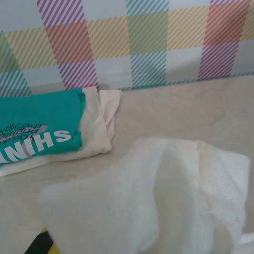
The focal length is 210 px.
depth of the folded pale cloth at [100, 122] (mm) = 419
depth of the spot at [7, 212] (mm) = 317
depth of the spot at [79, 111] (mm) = 436
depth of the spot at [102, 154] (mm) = 385
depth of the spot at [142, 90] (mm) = 517
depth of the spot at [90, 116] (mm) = 436
